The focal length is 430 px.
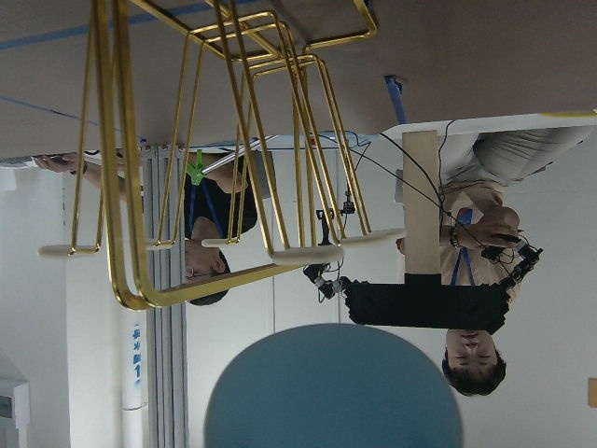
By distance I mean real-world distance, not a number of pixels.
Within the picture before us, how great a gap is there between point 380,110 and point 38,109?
1.339 feet

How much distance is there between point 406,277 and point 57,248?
110.6cm

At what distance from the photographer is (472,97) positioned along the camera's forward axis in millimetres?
494

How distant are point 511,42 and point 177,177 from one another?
0.551 m

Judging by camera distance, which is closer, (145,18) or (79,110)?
(145,18)

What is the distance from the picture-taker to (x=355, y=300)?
126.7 centimetres

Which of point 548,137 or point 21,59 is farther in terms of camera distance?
point 548,137

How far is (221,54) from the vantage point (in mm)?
358

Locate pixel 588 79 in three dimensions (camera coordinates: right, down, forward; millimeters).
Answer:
(295, -149, 439)

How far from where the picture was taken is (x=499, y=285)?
123.6 centimetres

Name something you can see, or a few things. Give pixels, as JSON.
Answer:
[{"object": "prongs", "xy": [280, 252]}]

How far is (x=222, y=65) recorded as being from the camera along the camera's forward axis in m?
0.387

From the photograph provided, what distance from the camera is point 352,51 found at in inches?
14.15

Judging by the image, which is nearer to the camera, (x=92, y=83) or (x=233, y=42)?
(x=233, y=42)

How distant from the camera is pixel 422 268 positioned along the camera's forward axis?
1.212m

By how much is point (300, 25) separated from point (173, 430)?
681 millimetres

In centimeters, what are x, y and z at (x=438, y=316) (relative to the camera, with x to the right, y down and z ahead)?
(38.9, 25.2, 119.9)

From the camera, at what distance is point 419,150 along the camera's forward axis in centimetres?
120.2
